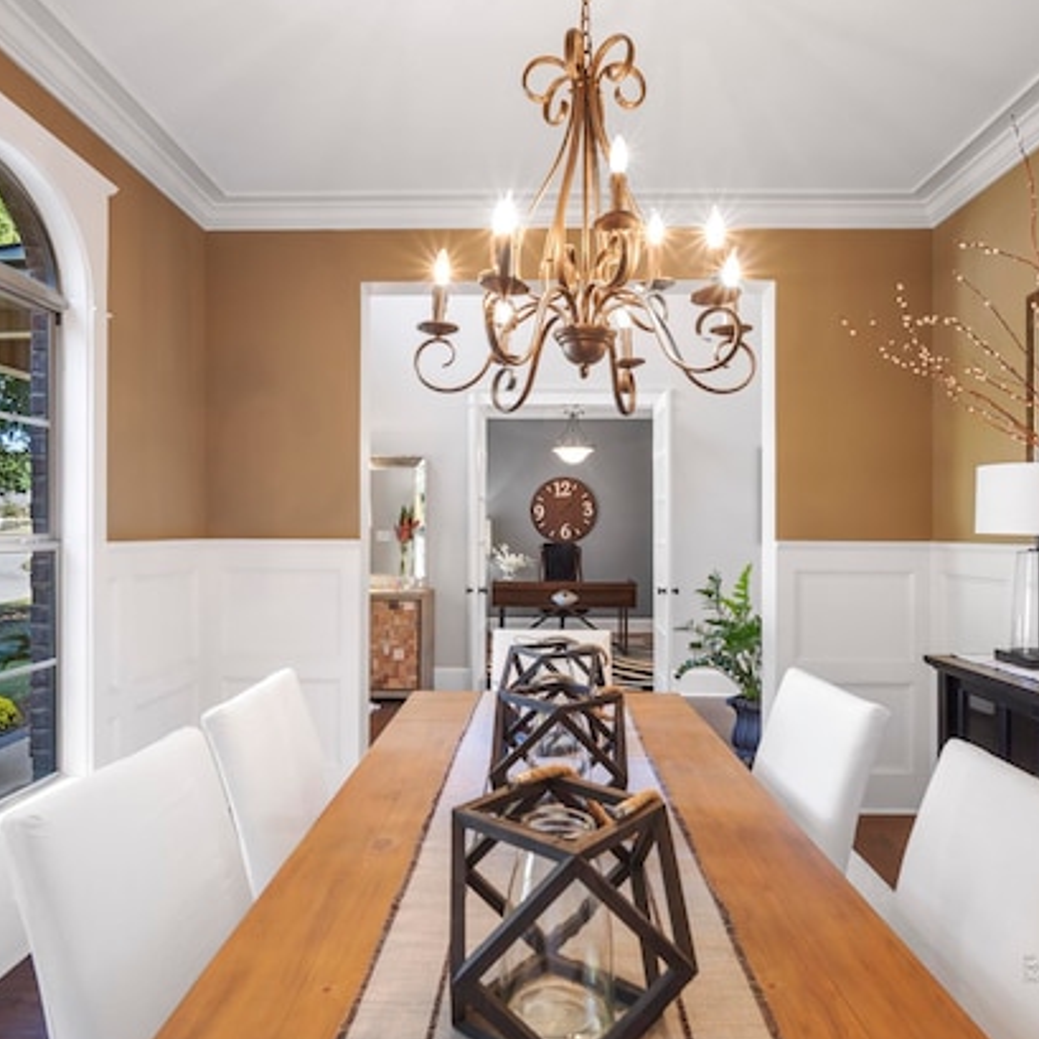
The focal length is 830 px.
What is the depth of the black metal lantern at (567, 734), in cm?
159.4
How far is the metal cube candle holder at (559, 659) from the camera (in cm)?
196.2
